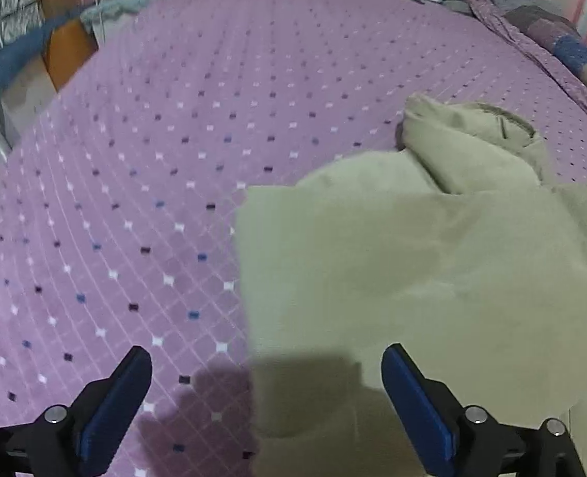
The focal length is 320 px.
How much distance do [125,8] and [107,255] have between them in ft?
5.007

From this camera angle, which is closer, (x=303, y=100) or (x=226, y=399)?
(x=226, y=399)

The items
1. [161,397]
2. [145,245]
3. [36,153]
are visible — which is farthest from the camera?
[36,153]

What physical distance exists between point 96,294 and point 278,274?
0.158 meters

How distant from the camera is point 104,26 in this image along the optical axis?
111.7 cm

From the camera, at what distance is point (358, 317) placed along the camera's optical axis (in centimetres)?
19.5

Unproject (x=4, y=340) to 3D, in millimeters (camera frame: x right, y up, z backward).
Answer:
(-260, -87, -188)

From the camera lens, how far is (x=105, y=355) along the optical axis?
20.1 centimetres

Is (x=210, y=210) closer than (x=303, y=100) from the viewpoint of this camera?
Yes

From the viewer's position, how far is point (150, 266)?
0.248 metres

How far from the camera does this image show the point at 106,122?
36.6 cm

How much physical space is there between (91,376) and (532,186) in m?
0.437

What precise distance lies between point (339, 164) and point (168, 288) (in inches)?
6.96

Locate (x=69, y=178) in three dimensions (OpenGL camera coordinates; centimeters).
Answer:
(-26.0, 7.7, -30.4)

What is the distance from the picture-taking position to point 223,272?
0.251 meters

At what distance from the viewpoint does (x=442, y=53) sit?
1.896 feet

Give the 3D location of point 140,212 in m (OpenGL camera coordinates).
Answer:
(-0.145, 0.027, -0.280)

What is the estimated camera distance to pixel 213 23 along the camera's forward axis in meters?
0.591

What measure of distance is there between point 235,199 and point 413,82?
379mm

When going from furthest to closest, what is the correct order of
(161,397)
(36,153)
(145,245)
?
1. (36,153)
2. (145,245)
3. (161,397)

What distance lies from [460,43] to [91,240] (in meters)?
0.934

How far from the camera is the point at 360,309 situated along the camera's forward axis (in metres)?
0.198

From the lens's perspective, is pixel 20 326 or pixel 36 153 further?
pixel 36 153
